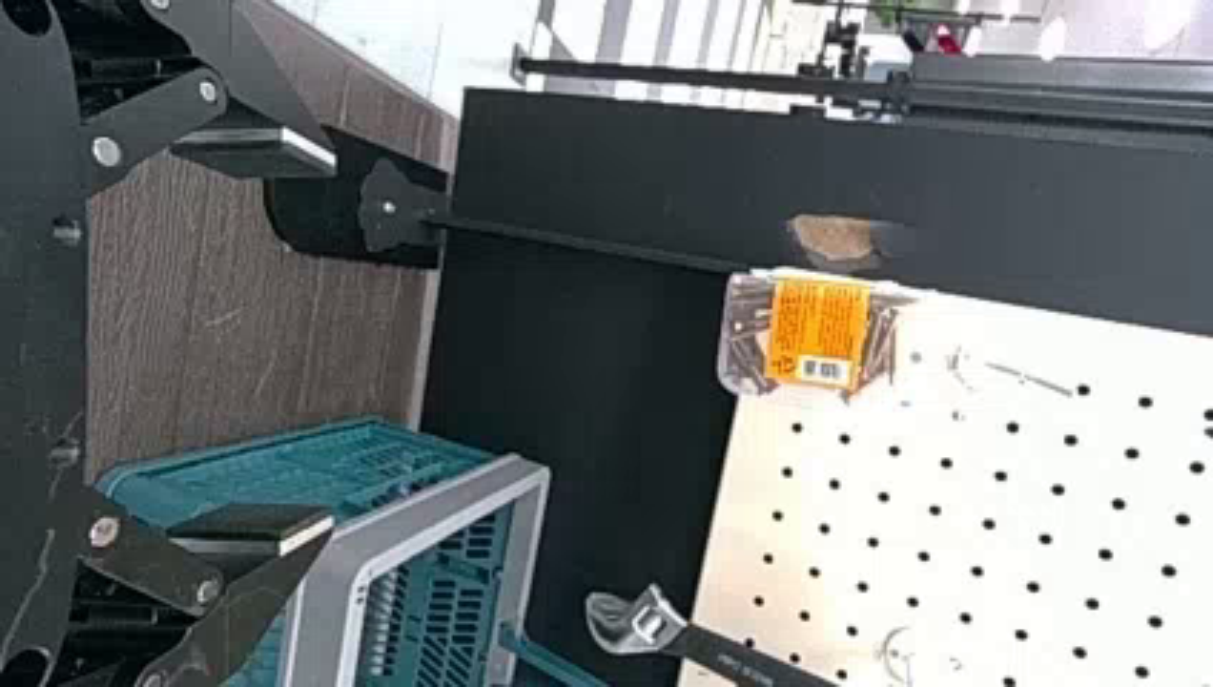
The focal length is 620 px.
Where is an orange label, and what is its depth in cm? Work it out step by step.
Location: (819, 319)
Edges: (812, 382), (823, 283)
Apparent size = √((823 − 812)² + (382 − 283)²) = 100 px
Real size ≈ 4.8 cm
Depth = focal length × real size / apparent size = 620 × 4.8 / 100 = 29.8 cm
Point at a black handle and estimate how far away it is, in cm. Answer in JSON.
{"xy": [705, 651], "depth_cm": 32.0}
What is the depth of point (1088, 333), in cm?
34.4
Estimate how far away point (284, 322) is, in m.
0.39
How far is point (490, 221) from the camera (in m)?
0.50
